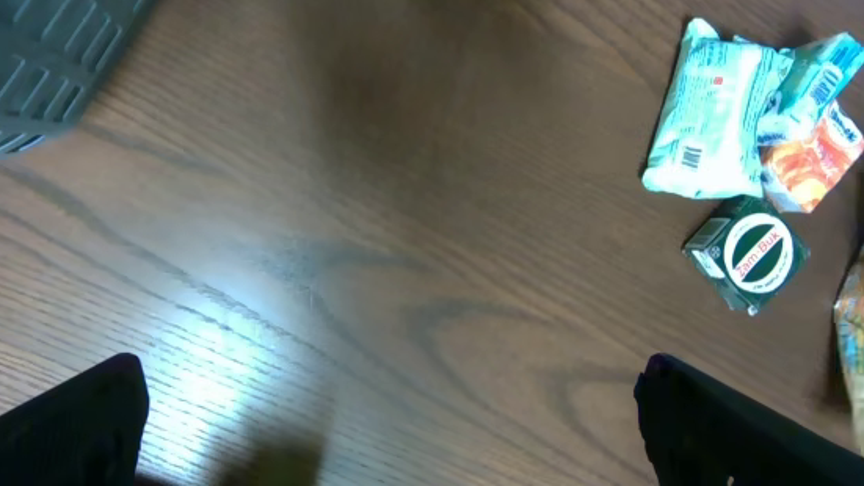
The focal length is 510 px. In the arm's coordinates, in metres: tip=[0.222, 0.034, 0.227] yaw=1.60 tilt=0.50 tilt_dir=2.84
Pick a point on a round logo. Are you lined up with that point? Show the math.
Round logo: pixel (758, 242)
Where the gripper would land: (322, 260)
Gap right in the image ≈ 0.303 m
Gap up in the image ≈ 0.014 m
Image right, in the arm's axes = (cos(yaw), sin(yaw)) = (cos(1.60), sin(1.60)) = (-0.029, 1.000)
Image up, in the arm's axes = (-sin(yaw), cos(yaw)) = (-1.000, -0.029)
Move = gap right · image right + gap up · image up = 0.303 · (-0.029, 1.000) + 0.014 · (-1.000, -0.029) = (-0.023, 0.303) m
Goal = tip + move = (0.222, 0.034) + (-0.023, 0.303) = (0.199, 0.337) m
Length of the move = √((-0.023)² + 0.303²) = 0.304 m
Lined up (within 0.02 m)? 0.304 ≥ 0.02, so no
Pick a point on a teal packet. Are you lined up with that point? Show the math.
Teal packet: pixel (828, 63)
Where the gripper would land: (322, 260)
Gap right in the image ≈ 0.325 m
Gap up in the image ≈ 0.133 m
Image right, in the arm's axes = (cos(yaw), sin(yaw)) = (cos(1.60), sin(1.60)) = (-0.029, 1.000)
Image up, in the arm's axes = (-sin(yaw), cos(yaw)) = (-1.000, -0.029)
Move = gap right · image right + gap up · image up = 0.325 · (-0.029, 1.000) + 0.133 · (-1.000, -0.029) = (-0.142, 0.321) m
Goal = tip + move = (0.222, 0.034) + (-0.142, 0.321) = (0.080, 0.355) m
Length of the move = √((-0.142)² + 0.321²) = 0.351 m
Lined up (within 0.02 m)? 0.351 ≥ 0.02, so no
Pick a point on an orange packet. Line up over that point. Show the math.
Orange packet: pixel (808, 165)
Where the gripper would land: (322, 260)
Gap right in the image ≈ 0.334 m
Gap up in the image ≈ 0.068 m
Image right, in the arm's axes = (cos(yaw), sin(yaw)) = (cos(1.60), sin(1.60)) = (-0.029, 1.000)
Image up, in the arm's axes = (-sin(yaw), cos(yaw)) = (-1.000, -0.029)
Move = gap right · image right + gap up · image up = 0.334 · (-0.029, 1.000) + 0.068 · (-1.000, -0.029) = (-0.078, 0.332) m
Goal = tip + move = (0.222, 0.034) + (-0.078, 0.332) = (0.144, 0.366) m
Length of the move = √((-0.078)² + 0.332²) = 0.341 m
Already lined up (within 0.02 m)? 0.341 ≥ 0.02, so no
